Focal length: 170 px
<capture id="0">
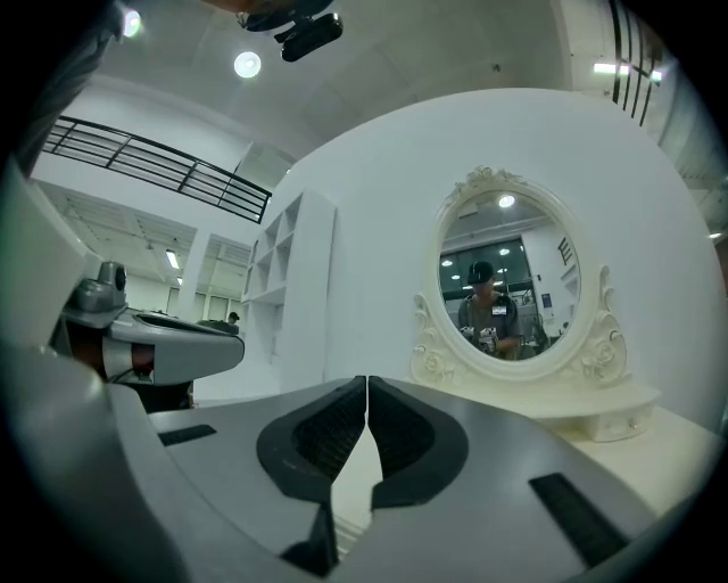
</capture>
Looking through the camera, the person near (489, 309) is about 0.464m away.
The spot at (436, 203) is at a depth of 0.636m.
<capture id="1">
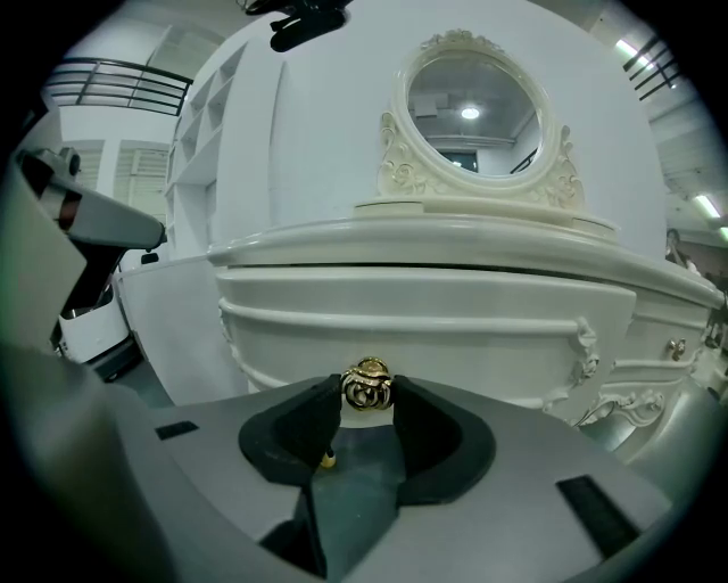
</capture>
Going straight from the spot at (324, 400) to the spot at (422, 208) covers 0.400m.
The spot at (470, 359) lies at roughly 0.097m from the camera.
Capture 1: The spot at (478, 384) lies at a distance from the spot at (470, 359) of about 0.023m.
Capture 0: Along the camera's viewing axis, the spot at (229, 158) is 2.466m out.
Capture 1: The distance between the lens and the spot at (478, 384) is 0.098m.
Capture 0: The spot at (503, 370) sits 0.372m from the camera.
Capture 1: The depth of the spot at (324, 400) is 0.078m.
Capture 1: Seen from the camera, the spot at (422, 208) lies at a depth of 0.358m.
